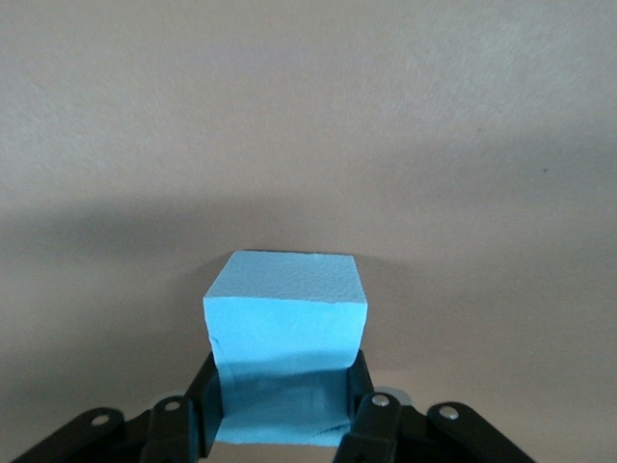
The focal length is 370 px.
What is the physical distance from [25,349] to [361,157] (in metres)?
0.208

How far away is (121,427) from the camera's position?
4.25 inches

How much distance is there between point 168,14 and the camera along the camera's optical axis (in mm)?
165

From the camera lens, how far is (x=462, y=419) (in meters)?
0.103

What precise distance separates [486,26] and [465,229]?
94 mm

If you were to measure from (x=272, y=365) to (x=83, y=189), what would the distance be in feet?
0.422

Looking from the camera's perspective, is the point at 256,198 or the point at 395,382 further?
the point at 395,382

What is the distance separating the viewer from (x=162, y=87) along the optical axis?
17.2 cm

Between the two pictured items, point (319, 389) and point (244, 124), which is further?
point (244, 124)

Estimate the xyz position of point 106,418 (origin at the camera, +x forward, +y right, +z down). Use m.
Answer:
(0.106, -0.059, 0.053)

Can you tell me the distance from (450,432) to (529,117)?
150 mm

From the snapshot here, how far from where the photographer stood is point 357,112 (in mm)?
177

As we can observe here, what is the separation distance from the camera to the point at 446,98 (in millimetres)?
175

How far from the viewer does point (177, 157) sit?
0.179 metres

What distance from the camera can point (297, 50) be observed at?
0.559 feet

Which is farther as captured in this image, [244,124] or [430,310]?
[430,310]

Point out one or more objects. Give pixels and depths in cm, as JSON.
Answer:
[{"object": "blue block", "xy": [285, 339], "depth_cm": 13.8}]

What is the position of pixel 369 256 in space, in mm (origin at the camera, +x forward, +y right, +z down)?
(192, 30, 12)
